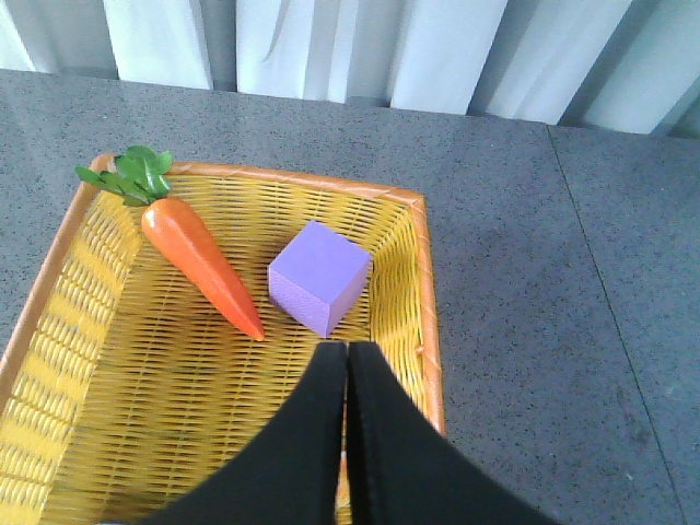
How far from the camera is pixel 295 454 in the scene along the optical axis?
2.83 inches

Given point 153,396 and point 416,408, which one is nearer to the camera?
point 416,408

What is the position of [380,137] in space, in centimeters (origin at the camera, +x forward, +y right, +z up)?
(61.9, 3.9, 12.9)

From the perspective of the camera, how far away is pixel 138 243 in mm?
471

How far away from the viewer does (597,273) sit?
551 mm

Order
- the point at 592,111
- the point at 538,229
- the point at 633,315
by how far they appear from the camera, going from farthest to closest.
the point at 592,111 → the point at 538,229 → the point at 633,315

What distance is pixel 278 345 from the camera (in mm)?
446

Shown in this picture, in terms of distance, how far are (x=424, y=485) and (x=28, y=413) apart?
0.36 metres

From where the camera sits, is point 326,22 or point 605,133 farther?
point 605,133

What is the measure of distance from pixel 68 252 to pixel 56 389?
0.10m

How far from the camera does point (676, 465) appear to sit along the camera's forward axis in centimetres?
44.6

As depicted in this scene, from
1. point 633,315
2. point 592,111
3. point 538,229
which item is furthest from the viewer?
point 592,111

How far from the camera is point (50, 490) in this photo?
361 millimetres

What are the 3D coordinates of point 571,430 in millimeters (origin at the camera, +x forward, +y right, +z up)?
(451, 187, -150)

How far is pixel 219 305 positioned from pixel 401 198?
0.18 metres

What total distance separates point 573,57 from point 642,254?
0.23m

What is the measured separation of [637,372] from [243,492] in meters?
0.52

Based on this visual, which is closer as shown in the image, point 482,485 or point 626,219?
point 482,485

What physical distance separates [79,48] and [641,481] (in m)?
0.69

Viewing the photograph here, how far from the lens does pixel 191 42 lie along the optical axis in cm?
56.3

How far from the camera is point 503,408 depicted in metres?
0.45

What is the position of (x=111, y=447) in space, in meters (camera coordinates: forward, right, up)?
(0.384, -0.166, -0.140)

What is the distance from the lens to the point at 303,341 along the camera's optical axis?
0.45 meters
